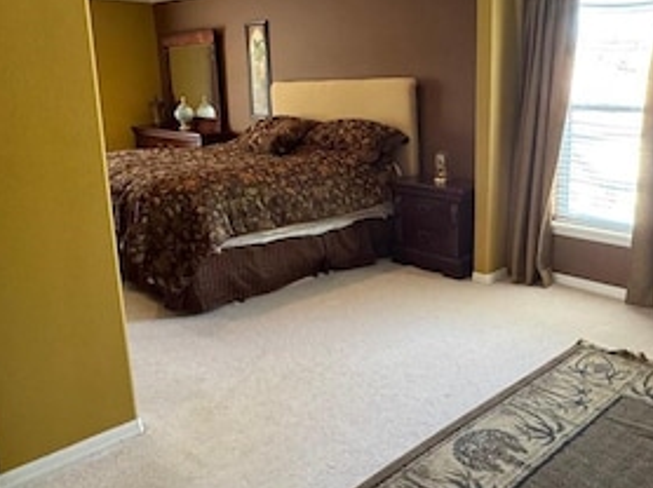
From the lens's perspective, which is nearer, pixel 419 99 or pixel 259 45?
pixel 419 99

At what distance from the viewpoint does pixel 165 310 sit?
4117mm

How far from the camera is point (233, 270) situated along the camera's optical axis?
4.07 metres

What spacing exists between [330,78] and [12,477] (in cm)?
405

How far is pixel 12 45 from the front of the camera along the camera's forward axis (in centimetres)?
217

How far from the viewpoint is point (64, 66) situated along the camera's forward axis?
2.27m

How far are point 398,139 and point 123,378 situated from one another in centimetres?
286

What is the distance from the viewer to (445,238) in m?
4.37

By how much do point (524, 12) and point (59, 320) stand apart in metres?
3.24

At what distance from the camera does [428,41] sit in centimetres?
452

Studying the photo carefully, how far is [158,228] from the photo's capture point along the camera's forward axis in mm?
4043

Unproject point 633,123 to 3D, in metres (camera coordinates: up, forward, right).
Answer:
(0.77, 3.46, 1.96)

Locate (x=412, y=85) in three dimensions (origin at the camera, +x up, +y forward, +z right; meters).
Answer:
(1.27, 4.62, 0.72)

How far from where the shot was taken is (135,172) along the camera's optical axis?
4.66 metres

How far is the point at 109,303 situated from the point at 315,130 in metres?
2.98

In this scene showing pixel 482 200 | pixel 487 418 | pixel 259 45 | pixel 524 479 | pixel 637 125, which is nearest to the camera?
pixel 524 479

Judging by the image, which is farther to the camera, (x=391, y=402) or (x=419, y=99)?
(x=419, y=99)

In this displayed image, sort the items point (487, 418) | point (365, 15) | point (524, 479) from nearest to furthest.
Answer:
point (524, 479)
point (487, 418)
point (365, 15)

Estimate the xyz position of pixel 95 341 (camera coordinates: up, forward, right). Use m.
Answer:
(-0.36, 2.53, -0.84)

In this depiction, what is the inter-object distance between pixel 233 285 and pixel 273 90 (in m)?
2.68

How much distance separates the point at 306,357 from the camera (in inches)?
128

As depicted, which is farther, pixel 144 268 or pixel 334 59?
pixel 334 59

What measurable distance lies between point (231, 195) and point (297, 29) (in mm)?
2571
